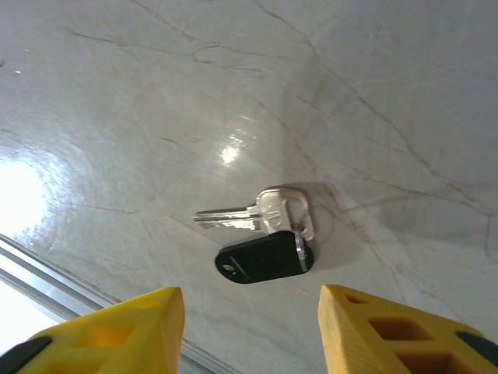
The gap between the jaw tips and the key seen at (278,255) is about 3.8cm.
